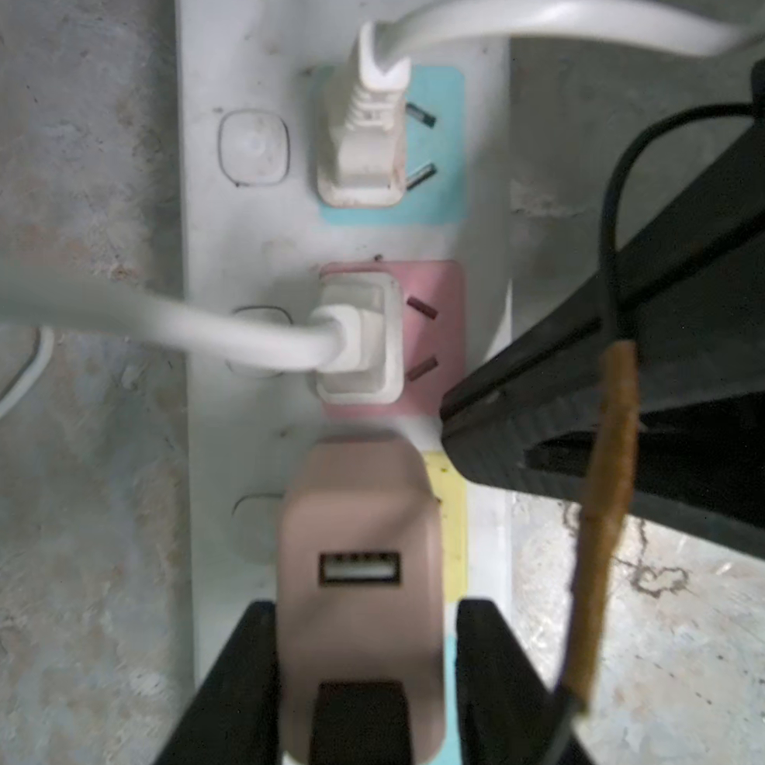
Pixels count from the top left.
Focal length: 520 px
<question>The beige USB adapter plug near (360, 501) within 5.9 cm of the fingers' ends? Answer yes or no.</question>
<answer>Yes.</answer>
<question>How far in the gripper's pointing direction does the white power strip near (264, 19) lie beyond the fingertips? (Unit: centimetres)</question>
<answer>7.5</answer>
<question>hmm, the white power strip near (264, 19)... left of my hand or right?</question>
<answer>left</answer>
